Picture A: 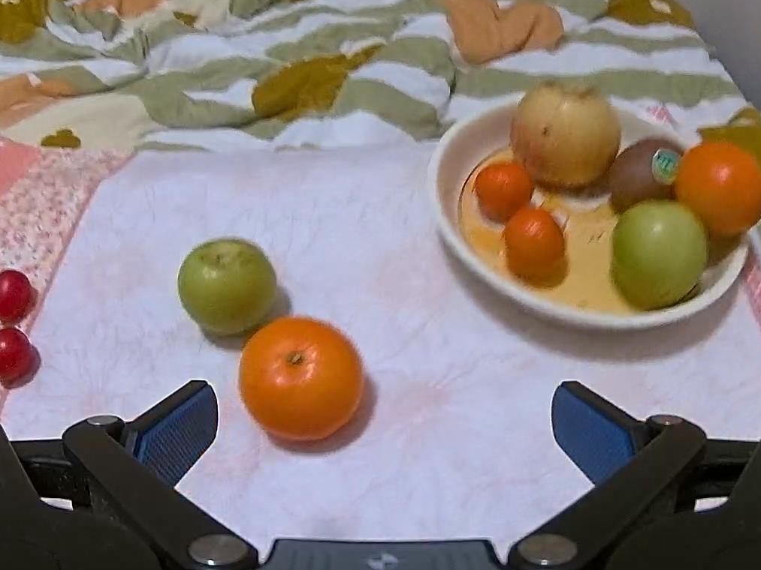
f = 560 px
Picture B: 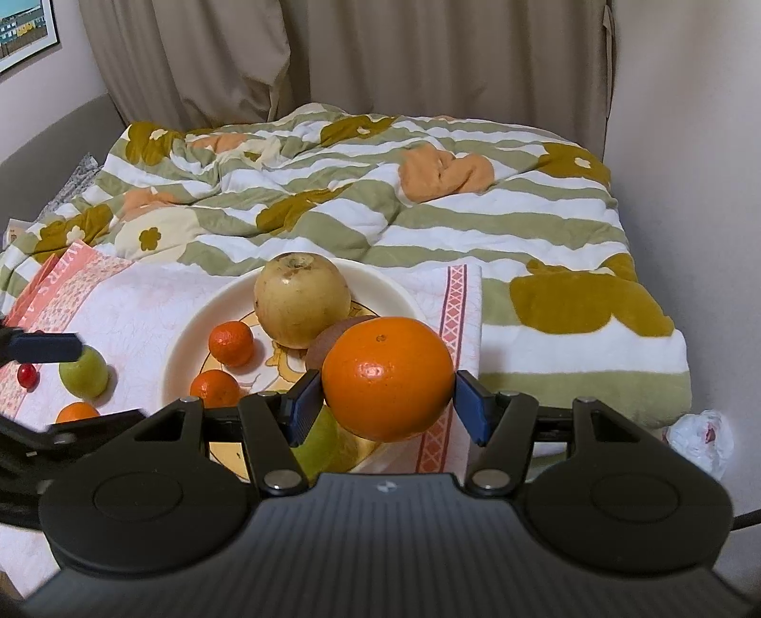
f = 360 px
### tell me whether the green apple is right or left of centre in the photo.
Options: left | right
left

